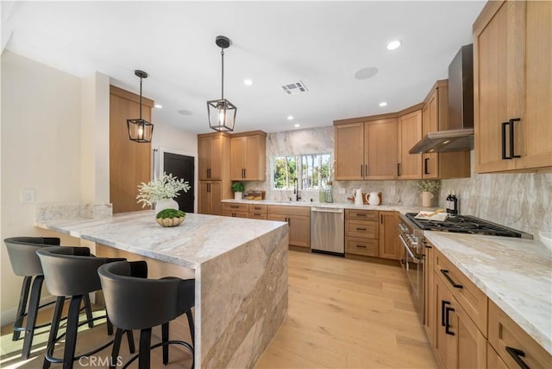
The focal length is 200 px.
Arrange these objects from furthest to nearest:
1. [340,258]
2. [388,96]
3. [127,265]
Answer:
[340,258] > [388,96] > [127,265]

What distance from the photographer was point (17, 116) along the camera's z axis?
201 centimetres

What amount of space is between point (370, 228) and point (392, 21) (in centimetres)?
290

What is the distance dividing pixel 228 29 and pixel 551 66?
1.97m

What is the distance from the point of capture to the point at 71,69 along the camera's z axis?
230 cm

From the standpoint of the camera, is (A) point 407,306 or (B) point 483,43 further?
(A) point 407,306

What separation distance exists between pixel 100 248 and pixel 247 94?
2557mm

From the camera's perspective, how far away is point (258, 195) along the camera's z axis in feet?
16.7

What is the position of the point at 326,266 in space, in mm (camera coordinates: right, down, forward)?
(839, 1362, 3350)

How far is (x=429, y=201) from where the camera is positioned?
3430 millimetres

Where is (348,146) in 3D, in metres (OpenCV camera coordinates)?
(1.45, -0.76, 4.01)

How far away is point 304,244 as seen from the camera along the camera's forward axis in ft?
13.3

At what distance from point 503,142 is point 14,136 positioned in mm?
4004

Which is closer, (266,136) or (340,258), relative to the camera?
(340,258)

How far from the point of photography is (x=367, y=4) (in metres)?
1.46

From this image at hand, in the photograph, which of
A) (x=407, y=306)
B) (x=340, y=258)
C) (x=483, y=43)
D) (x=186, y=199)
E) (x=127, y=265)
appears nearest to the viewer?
(x=127, y=265)

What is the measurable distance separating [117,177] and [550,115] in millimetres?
3805

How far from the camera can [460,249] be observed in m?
1.27

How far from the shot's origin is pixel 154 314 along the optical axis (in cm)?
100

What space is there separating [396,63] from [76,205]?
3.92 metres

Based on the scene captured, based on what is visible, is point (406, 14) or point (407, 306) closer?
point (406, 14)

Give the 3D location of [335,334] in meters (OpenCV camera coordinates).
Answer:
(0.54, 1.38, 1.85)

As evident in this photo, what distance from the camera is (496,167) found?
1.29 meters
